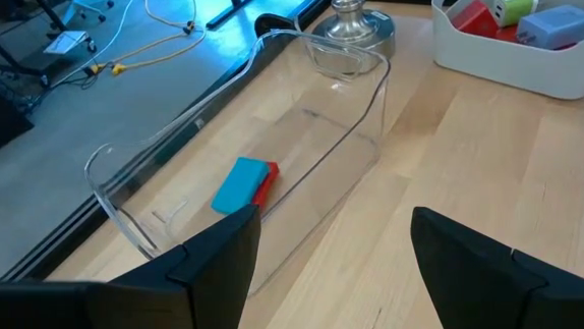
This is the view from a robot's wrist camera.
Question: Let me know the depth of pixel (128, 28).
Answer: 3.17m

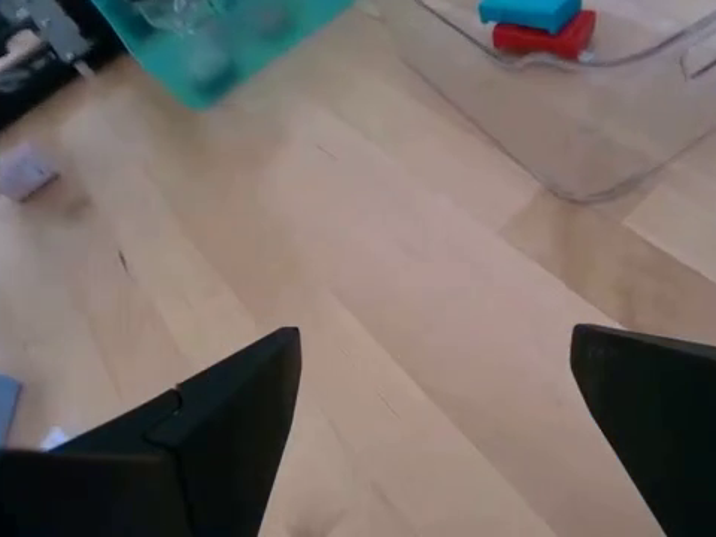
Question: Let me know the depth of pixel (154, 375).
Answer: 0.31m

